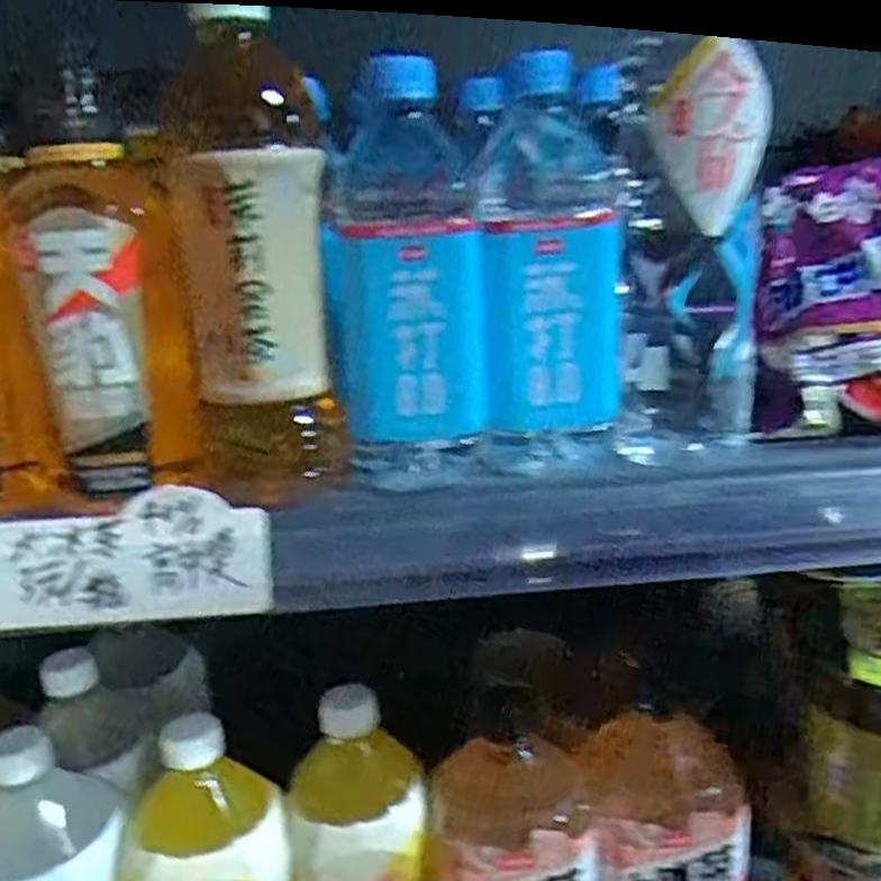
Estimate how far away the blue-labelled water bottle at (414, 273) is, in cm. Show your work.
Opposite edges: (393, 54), (415, 487)
Real span ~ 19.2 cm
Apparent span = sqrt((415 - 393)**2 + (487 - 54)**2) = 434 px
Focal length ~ 860 px
Depth = focal length * real span / apparent span = 860 * 19.2 / 434 = 38.0 cm
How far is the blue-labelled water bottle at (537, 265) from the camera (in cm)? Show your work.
Opposite edges: (535, 50), (561, 431)
Real span ~ 16.8 cm
Apparent span = sqrt((561 - 535)**2 + (431 - 50)**2) = 382 px
Depth = focal length * real span / apparent span = 860 * 16.8 / 382 = 37.8 cm
